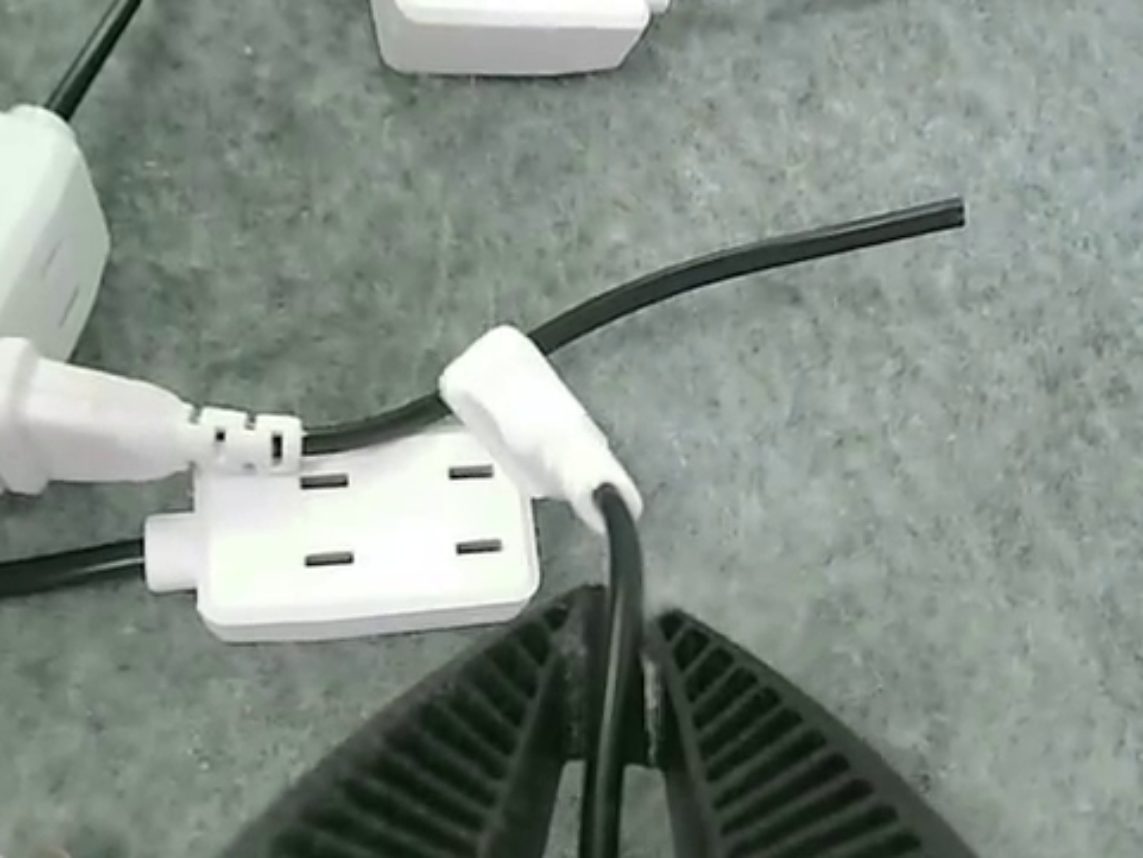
> camera frame: the location of the small white plug @ column 500, row 386 relative to the white rectangular socket block @ column 400, row 535, as left/right, up/down, forward/back distances? [inches]
0.7 inches right, then 0.9 inches up, then 0.6 inches back.
> Based on the image, is the white rectangular socket block @ column 400, row 535 less than 0.6 inches across?
No.
